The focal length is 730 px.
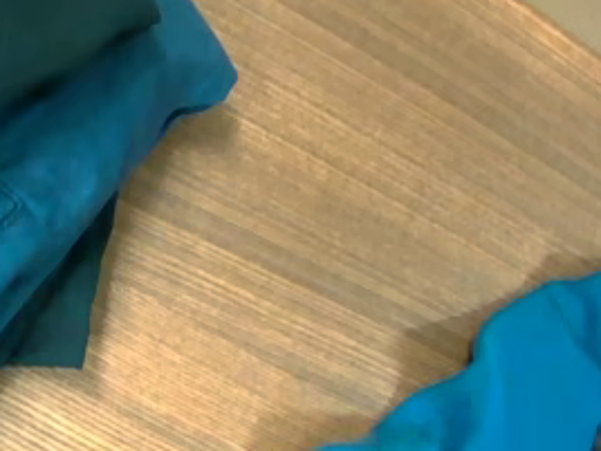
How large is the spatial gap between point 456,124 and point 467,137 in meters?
0.01

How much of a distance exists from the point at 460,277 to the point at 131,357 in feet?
0.61

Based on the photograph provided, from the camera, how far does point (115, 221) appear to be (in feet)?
1.09

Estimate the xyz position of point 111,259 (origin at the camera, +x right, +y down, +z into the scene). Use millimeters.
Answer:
(-87, 15, 327)

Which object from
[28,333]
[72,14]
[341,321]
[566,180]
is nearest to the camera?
[72,14]

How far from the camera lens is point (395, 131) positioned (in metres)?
0.41

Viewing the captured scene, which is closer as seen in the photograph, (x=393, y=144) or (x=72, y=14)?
(x=72, y=14)

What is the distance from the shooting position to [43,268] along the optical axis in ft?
0.86

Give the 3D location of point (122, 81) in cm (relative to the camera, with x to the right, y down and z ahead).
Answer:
(-6.8, -5.4, 26.8)

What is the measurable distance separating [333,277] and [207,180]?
0.263 feet

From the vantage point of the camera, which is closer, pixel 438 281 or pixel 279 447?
pixel 279 447

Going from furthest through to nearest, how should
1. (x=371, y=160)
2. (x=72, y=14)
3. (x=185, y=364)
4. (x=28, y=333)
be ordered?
(x=371, y=160) → (x=185, y=364) → (x=28, y=333) → (x=72, y=14)

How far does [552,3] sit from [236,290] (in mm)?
279

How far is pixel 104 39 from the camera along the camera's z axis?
0.775 ft

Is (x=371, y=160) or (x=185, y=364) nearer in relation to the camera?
(x=185, y=364)

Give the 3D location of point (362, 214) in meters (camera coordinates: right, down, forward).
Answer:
(0.031, -0.006, 0.387)

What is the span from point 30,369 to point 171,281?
73 mm

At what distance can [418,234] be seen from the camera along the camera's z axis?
39.9 cm

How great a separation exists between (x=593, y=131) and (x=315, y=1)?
19.8 cm

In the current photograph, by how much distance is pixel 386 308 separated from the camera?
0.38 metres

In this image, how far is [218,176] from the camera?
1.173 feet

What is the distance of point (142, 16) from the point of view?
0.828 ft

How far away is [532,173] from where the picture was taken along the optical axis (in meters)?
0.44
